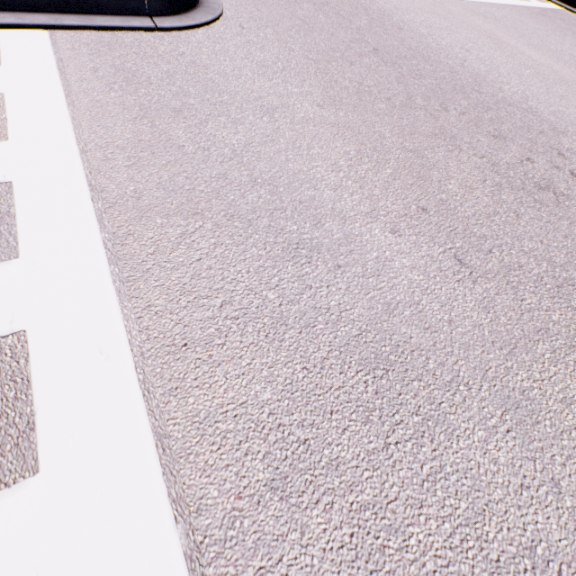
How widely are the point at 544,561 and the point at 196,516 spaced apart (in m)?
1.90

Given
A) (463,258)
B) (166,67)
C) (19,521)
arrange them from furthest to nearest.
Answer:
(166,67), (463,258), (19,521)

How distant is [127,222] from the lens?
231 cm

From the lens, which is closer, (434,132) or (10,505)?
(10,505)

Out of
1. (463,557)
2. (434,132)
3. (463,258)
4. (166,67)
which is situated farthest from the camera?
(434,132)

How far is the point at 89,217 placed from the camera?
89.8 inches

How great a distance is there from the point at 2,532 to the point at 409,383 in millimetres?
2270

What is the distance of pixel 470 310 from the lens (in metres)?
2.43

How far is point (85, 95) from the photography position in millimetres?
3117

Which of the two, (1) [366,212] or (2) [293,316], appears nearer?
(2) [293,316]

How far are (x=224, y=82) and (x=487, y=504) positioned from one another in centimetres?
490

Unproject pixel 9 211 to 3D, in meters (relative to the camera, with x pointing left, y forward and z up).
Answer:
(2.12, 2.19, 0.58)

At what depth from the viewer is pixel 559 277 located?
2832 millimetres

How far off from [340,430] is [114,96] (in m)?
4.01

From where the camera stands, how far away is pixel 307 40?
5.03 metres

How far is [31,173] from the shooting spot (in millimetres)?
2422

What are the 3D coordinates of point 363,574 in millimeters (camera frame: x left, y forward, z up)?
(-371, 1420, -1413)

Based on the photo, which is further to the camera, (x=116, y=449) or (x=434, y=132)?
(x=434, y=132)

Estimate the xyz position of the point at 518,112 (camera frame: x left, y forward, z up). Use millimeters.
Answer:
(-3923, 4895, 2975)

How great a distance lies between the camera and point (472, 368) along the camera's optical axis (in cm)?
213

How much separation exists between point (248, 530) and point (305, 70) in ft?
17.7

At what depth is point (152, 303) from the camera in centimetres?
199

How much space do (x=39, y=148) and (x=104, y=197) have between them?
88cm
